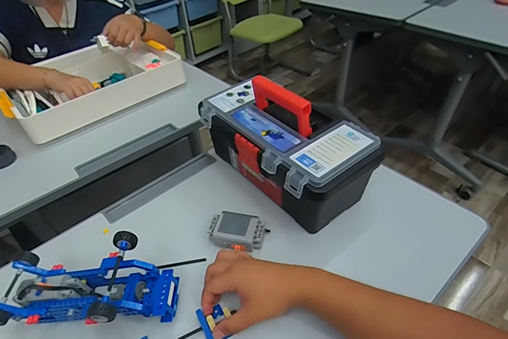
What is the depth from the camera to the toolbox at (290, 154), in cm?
53.6
